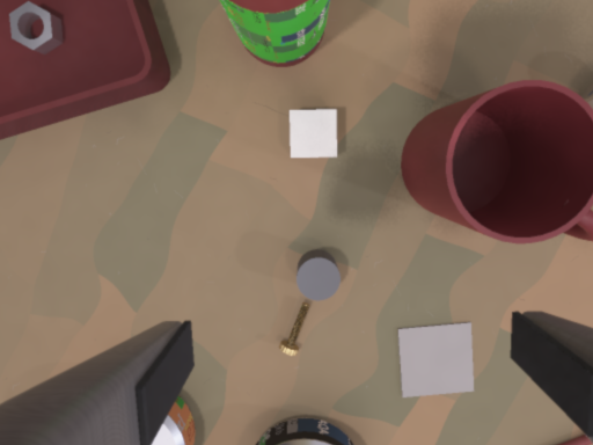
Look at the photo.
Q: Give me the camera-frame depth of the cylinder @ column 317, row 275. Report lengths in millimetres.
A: 297 mm
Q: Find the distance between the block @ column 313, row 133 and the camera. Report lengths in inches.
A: 11.1 in
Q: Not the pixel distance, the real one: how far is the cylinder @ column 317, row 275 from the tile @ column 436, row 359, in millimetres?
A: 117 mm
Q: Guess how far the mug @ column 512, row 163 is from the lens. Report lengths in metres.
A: 0.304 m
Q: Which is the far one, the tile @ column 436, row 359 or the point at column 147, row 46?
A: The tile @ column 436, row 359
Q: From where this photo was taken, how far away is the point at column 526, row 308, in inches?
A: 12.8 in
